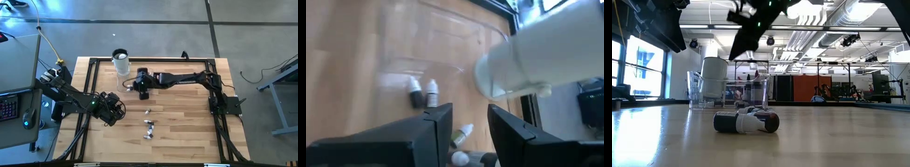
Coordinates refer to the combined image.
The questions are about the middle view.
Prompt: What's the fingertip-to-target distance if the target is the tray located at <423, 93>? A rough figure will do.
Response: I estimate 14 centimetres.

